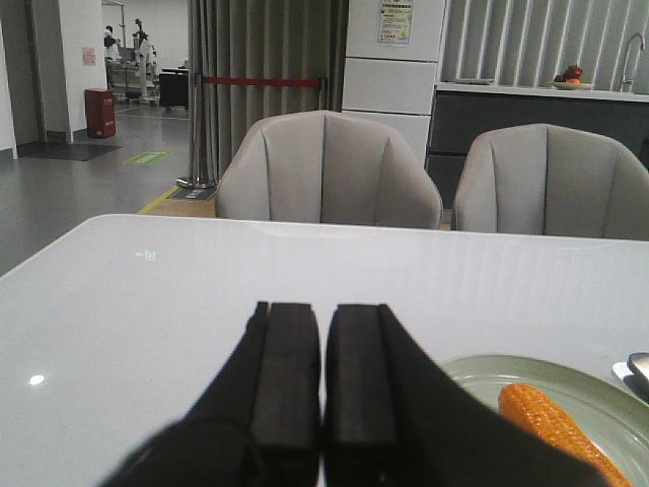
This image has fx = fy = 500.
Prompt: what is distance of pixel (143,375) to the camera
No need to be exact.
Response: Depth: 0.44 m.

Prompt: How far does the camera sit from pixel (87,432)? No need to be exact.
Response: Pixel (87,432) sits about 0.37 m away.

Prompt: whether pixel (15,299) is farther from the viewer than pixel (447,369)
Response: Yes.

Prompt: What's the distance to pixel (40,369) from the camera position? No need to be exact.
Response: Its depth is about 0.44 m.

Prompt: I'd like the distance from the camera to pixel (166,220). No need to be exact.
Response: It's 0.86 m away.

